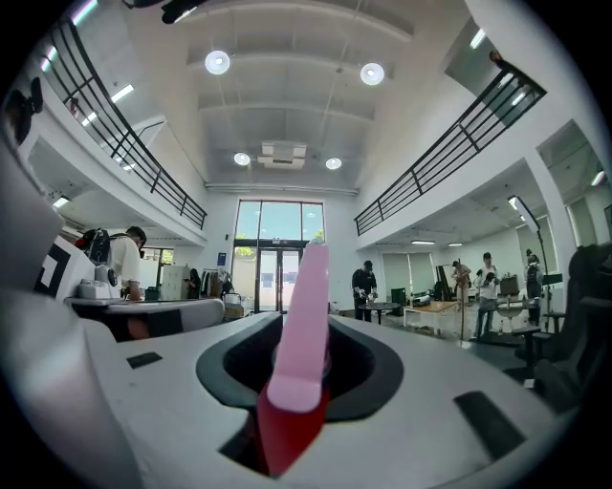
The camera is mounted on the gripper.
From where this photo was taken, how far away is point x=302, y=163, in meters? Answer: 3.968 meters
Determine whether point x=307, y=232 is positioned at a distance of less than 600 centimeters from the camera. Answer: Yes
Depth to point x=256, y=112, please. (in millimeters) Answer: 2821 millimeters
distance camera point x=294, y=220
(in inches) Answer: 190.7 inches
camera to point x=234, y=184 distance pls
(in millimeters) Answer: 4212 millimeters
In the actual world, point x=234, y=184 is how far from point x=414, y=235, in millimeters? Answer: 5592 millimeters
